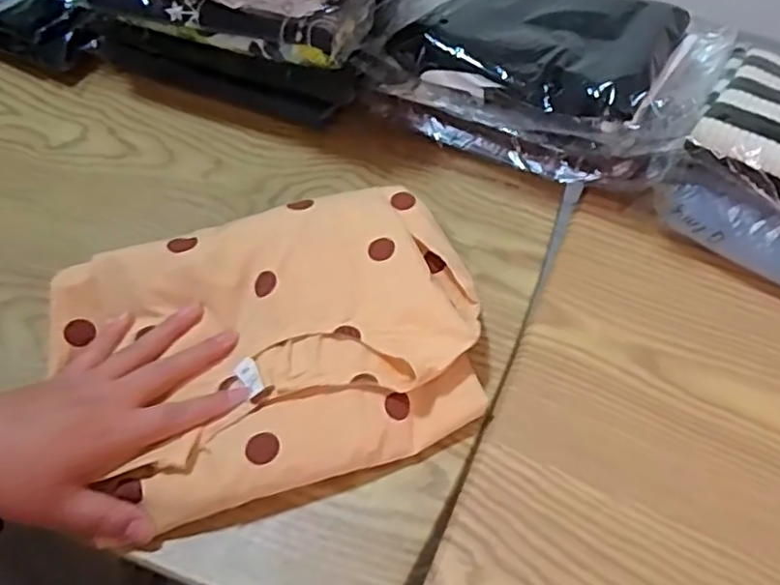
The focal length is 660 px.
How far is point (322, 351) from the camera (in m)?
0.419
